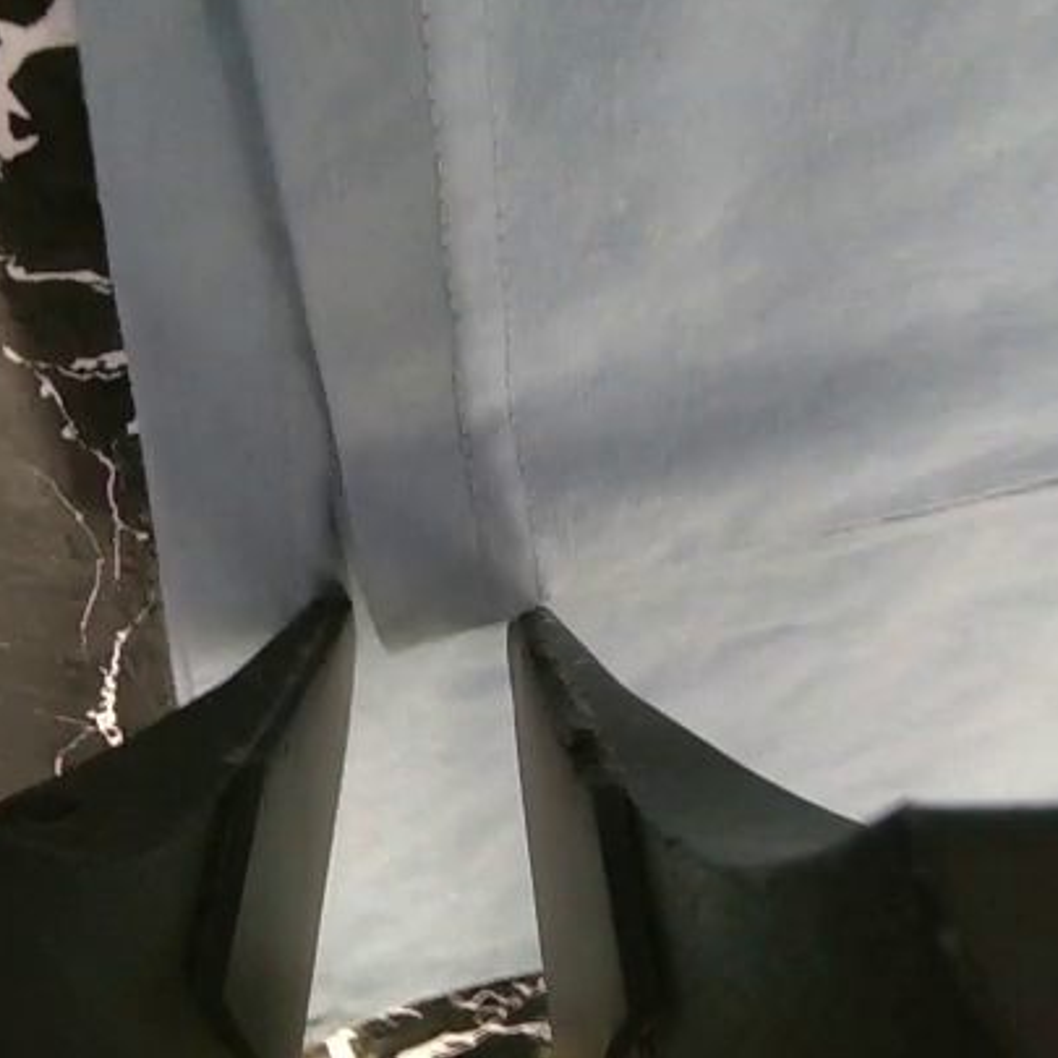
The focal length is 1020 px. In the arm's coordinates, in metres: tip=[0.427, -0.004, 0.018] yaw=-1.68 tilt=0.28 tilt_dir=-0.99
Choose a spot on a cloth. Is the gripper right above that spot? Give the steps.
Cloth: at (719, 252)
Spot straight below the gripper: (419, 609)
Offset right in the picture ≈ 0.036 m
Offset up in the picture ≈ 0.054 m
Picture right, in the arm's axes = (cos(yaw), sin(yaw)) = (cos(-1.68), sin(-1.68)) = (-0.109, -0.994)
Picture up, in the arm's axes = (-sin(yaw), cos(yaw)) = (0.994, -0.109)
Move = offset right × picture right + offset up × picture up = 0.036 × (-0.109, -0.994) + 0.054 × (0.994, -0.109) = (0.050, -0.042) m
New position = tip + move = (0.427, -0.004) + (0.050, -0.042) = (0.477, -0.046) m
Distance to move = √(0.050² + (-0.042)²) = 0.065 m
Lined up (within 0.02 m)? 0.065 ≥ 0.02, so no
